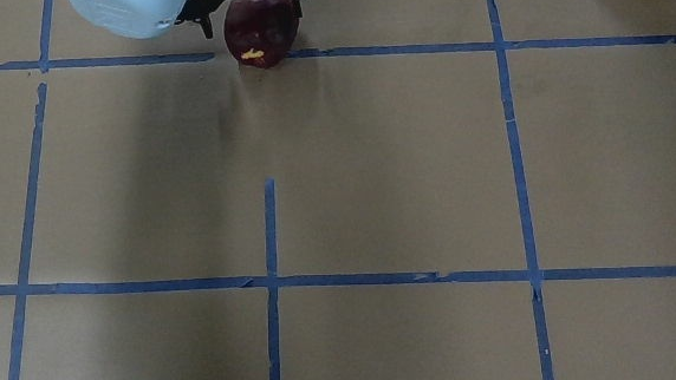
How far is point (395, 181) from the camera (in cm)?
82.3
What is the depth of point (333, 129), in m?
0.843
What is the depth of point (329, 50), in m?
0.881
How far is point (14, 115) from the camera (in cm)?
87.1
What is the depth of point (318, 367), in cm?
75.0
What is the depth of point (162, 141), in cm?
85.2
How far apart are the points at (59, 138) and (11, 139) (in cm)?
5.1
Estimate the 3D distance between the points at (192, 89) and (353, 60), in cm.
17.4
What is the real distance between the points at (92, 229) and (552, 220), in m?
0.448
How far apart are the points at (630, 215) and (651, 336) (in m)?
0.113
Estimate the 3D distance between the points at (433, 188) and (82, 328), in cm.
36.3
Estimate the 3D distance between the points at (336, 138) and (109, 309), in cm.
27.7
